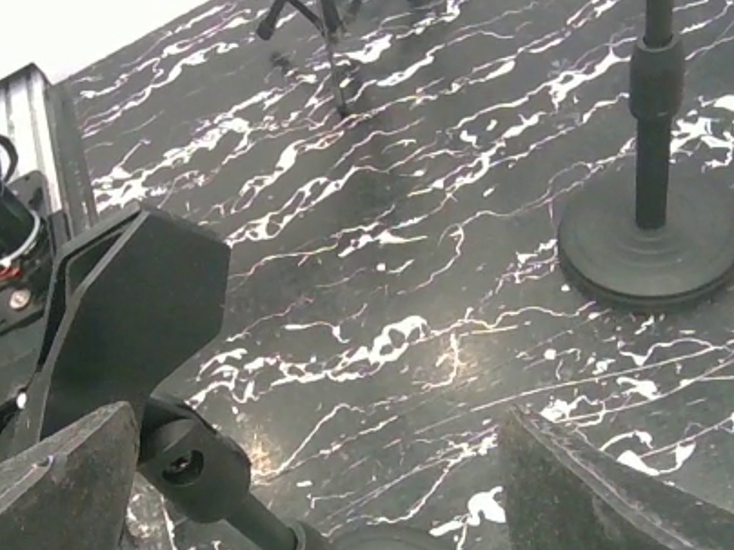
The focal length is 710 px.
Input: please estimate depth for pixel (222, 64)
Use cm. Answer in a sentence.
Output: The z-distance from the camera to pixel (222, 64) is 72.9 centimetres.
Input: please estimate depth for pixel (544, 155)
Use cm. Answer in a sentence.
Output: The z-distance from the camera to pixel (544, 155) is 52.8 centimetres.
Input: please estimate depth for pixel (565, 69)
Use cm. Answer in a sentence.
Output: The z-distance from the camera to pixel (565, 69) is 57.7 centimetres.
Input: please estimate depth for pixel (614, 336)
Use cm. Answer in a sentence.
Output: The z-distance from the camera to pixel (614, 336) is 42.5 centimetres.
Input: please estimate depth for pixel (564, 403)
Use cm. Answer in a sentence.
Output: The z-distance from the camera to pixel (564, 403) is 40.8 centimetres.
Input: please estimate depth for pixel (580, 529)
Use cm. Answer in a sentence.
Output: The z-distance from the camera to pixel (580, 529) is 10.0 centimetres.
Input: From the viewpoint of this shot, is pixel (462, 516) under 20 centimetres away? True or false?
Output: False
